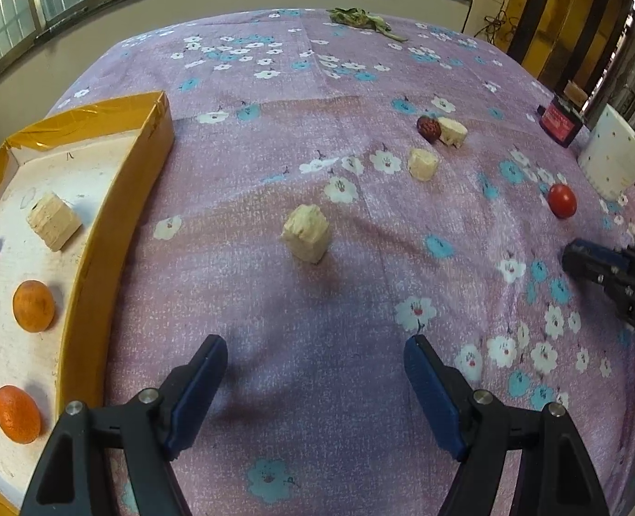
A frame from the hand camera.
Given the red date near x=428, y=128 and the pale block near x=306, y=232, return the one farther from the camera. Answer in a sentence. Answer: Between the pale block near x=306, y=232 and the red date near x=428, y=128, the one that lies farther from the camera is the red date.
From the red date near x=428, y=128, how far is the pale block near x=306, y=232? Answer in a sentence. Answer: The vector from the red date near x=428, y=128 to the pale block near x=306, y=232 has a length of 13.9 centimeters.
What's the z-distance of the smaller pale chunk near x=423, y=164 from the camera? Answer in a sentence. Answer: From the viewpoint of this photo, the smaller pale chunk near x=423, y=164 is 17.2 centimeters away.
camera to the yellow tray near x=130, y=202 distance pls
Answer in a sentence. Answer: The yellow tray near x=130, y=202 is at a depth of 13.4 centimeters.
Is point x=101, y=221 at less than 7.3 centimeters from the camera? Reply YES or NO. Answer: NO.
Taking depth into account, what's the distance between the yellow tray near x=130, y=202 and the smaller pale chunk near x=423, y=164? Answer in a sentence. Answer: Between the yellow tray near x=130, y=202 and the smaller pale chunk near x=423, y=164, the distance is 18.4 centimeters.
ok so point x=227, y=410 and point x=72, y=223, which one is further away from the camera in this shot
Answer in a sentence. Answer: Of point x=227, y=410 and point x=72, y=223, the one sitting further away is point x=72, y=223.
